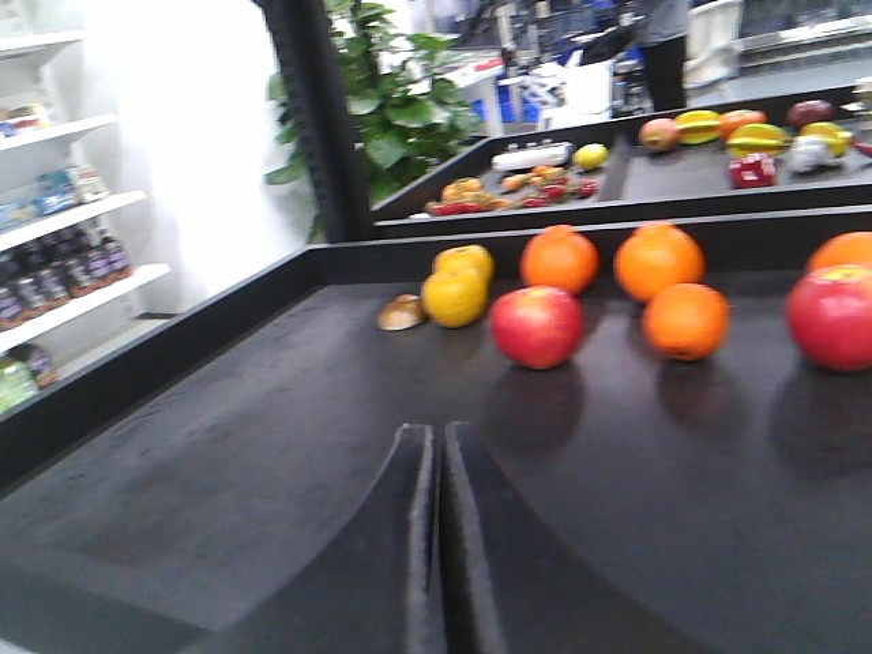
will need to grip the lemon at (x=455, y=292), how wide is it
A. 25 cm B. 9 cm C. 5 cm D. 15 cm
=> B.
